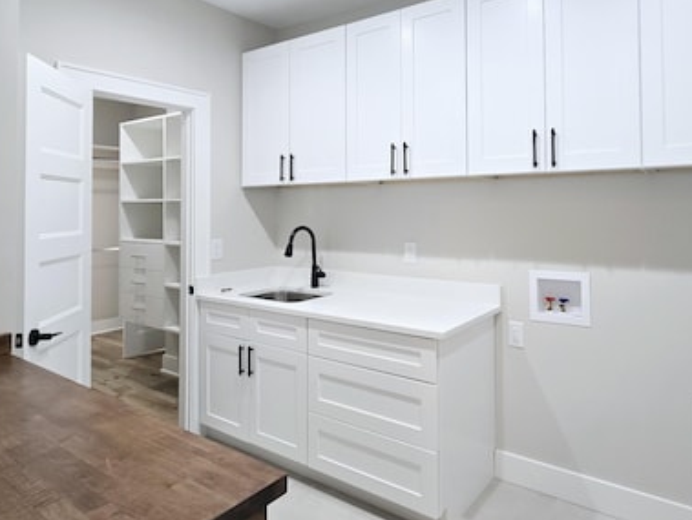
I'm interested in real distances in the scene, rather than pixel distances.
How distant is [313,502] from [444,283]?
123cm

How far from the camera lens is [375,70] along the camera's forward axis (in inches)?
102

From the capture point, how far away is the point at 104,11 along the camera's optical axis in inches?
104

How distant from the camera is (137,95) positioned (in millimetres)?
2826

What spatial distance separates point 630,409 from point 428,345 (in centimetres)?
99

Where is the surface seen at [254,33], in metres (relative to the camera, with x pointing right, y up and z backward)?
(-0.62, 1.59, -3.37)

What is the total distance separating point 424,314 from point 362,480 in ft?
2.57

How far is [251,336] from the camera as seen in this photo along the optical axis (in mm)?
2837

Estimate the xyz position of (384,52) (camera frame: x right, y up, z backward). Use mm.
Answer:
(216, 1132, -2539)

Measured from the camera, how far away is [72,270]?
96.7 inches

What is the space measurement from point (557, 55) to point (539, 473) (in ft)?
6.50

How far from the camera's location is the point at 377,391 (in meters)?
2.27

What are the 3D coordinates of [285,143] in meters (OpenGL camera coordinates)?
(-0.36, 0.75, -3.09)

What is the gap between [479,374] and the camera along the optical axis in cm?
239

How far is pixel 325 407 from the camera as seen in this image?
8.15 feet

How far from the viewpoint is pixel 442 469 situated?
83.7 inches

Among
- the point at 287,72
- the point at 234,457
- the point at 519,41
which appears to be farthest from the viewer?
the point at 287,72

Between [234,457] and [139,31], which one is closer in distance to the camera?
[234,457]

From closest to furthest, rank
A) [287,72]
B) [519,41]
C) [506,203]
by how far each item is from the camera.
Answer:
[519,41]
[506,203]
[287,72]

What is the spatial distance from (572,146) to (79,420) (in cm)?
188

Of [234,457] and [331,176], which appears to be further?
[331,176]

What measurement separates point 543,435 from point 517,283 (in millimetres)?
740

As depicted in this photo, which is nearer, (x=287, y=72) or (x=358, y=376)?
(x=358, y=376)
